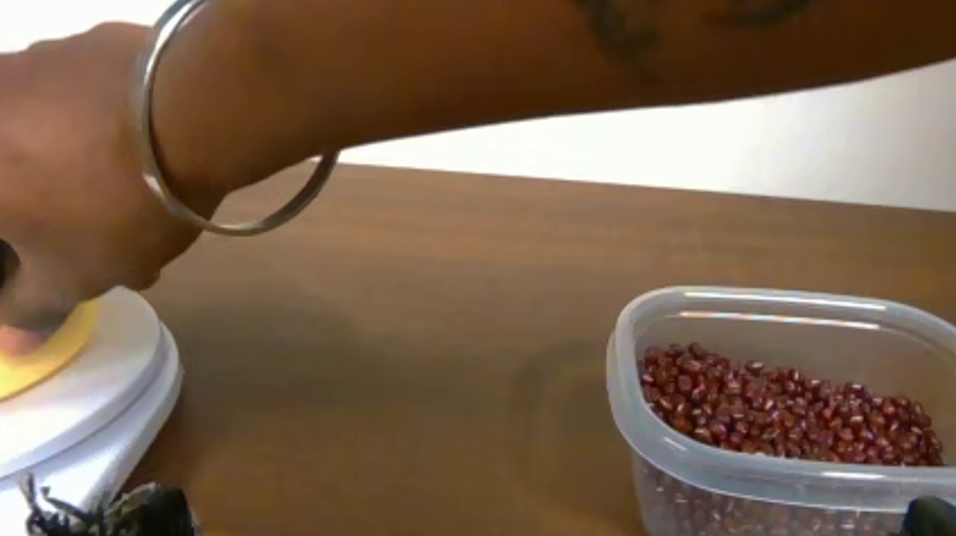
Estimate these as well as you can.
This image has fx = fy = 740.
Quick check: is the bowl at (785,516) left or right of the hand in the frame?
Right
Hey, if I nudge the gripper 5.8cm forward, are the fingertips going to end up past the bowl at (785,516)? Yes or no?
No
